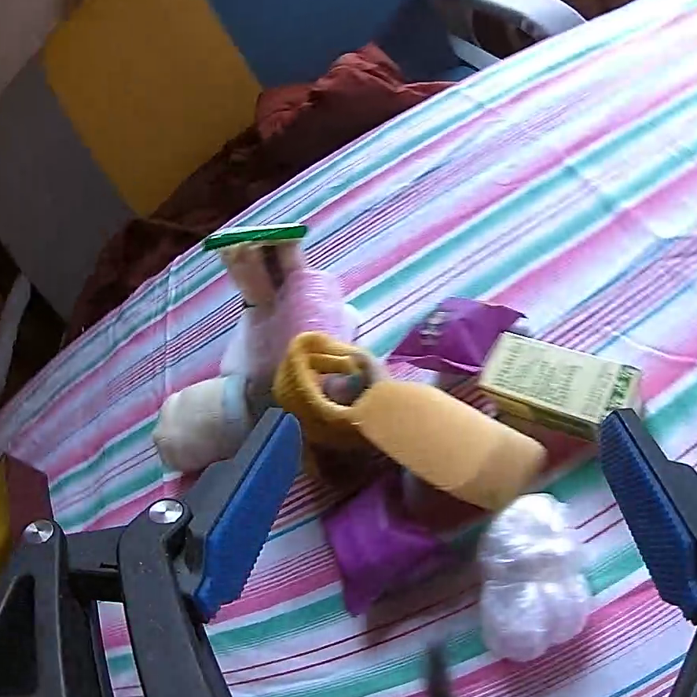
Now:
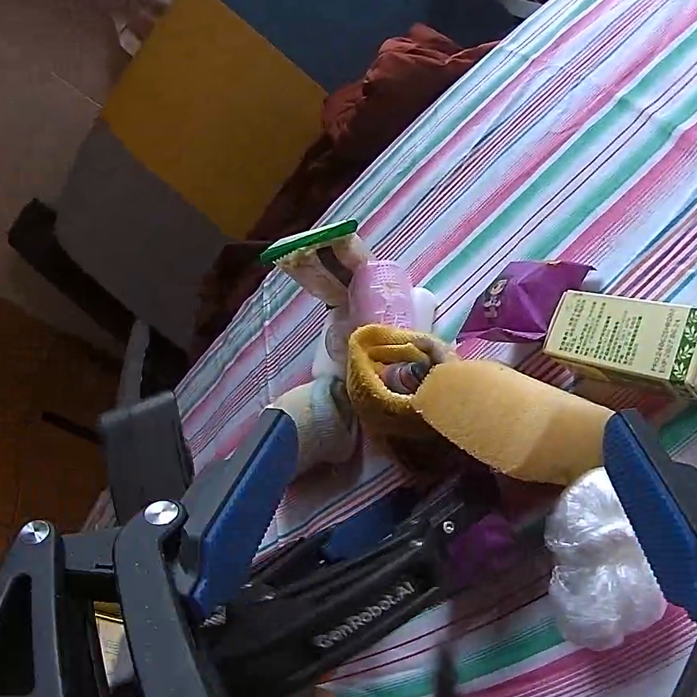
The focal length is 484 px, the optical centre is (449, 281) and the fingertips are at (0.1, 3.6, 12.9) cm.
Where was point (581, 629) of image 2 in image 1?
[511, 638]
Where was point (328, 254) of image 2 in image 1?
[271, 253]
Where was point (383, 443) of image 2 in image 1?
[303, 451]
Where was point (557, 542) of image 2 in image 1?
[492, 558]
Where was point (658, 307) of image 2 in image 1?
[591, 360]
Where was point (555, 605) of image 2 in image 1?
[485, 616]
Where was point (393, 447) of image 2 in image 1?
[315, 455]
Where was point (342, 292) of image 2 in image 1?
[270, 293]
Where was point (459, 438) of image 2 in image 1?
[399, 455]
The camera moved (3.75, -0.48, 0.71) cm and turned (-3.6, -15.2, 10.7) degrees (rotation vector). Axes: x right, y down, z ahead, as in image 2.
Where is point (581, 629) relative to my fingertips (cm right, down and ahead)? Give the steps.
Match in image 1: (511, 638)
Lens distortion: large, but it has little effect on this depth
Corrected for the turn = (511, 638) rotated by (3.6, 15.2, -10.7) degrees = (711, 592)
Disparity in x = 711 - 581 = 130 px
Pixels from centre = 711 - 449 = 262 px
Depth = (focal length × move right - pixels from centre × move ahead) / disparity = (484 × 3.75 - 262 × 0.71) / 130 = (1815 - 186.02) / 130 = 1628.98 / 130 = 12.5 cm
Right of the camera ≈ 4.3 cm
Down from the camera ≈ 11.5 cm
Offset = (right, down, depth) - fingertips = (4.3, 11.5, 12.5) - (0.1, 3.6, 12.9) = (4.2, 7.9, -0.4) cm
Between the fingers? no
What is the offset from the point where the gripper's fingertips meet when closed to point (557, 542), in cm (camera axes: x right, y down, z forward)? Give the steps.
Match in image 1: (492, 558)
Lens distortion: large, but it has little effect on this depth
Corrected for the turn = (492, 558) rotated by (3.6, 15.2, -10.7) degrees = (675, 512)
Disparity in x = 675 - 557 = 118 px
Pixels from centre = 675 - 449 = 226 px
Depth = (focal length × move right - pixels from centre × move ahead) / disparity = (484 × 3.75 - 226 × 0.71) / 118 = (1815 - 160.46) / 118 = 1654.54 / 118 = 14.0 cm
Right of the camera ≈ 3.6 cm
Down from the camera ≈ 8.5 cm
Offset = (right, down, depth) - fingertips = (3.6, 8.5, 14.0) - (0.1, 3.6, 12.9) = (3.5, 4.9, 1.1) cm
Between the fingers? no
